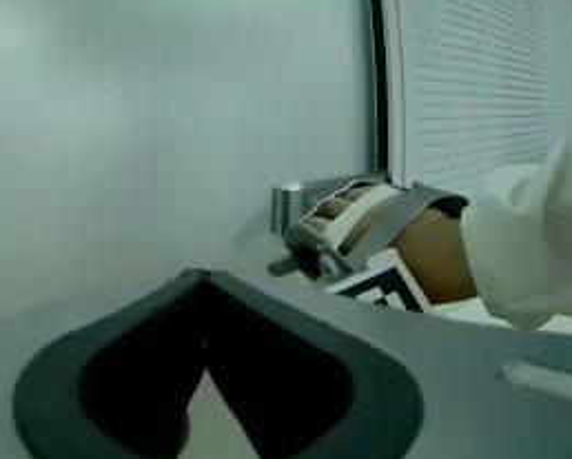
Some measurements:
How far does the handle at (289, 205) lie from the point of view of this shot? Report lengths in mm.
Roughly 404 mm.

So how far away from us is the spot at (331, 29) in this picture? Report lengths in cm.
It's 39.7 cm away.

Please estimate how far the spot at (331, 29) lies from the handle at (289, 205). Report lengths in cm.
Estimated: 23.8 cm.

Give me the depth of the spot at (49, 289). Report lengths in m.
About 0.299 m.

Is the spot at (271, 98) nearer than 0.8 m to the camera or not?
Yes.

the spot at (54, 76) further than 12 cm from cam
Yes.

